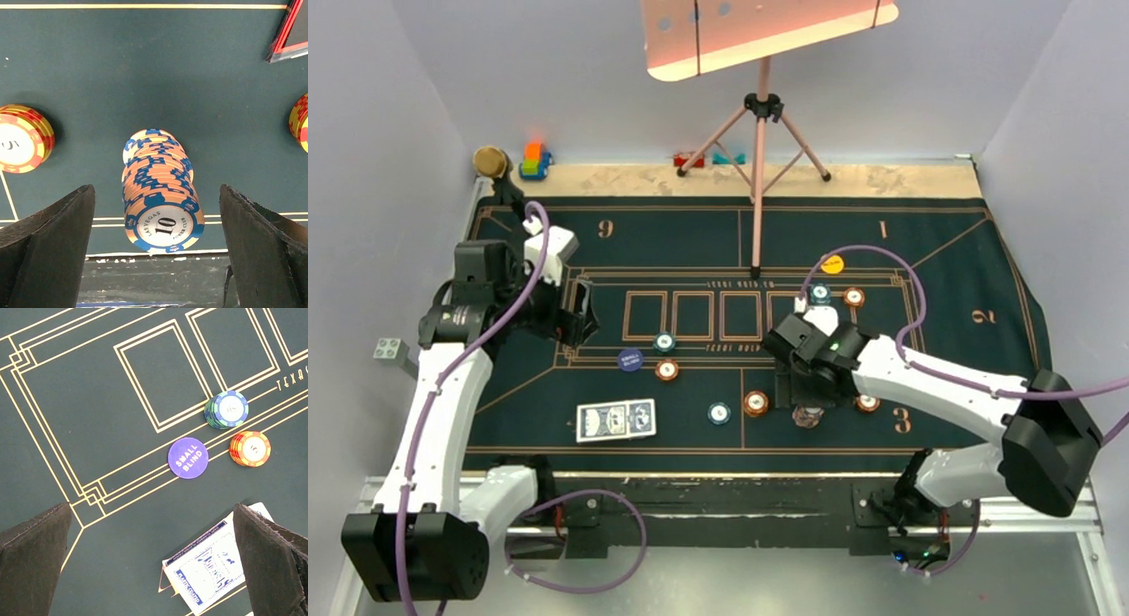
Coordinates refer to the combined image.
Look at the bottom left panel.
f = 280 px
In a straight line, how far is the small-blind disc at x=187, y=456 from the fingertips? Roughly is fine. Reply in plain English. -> That's about 17 centimetres.
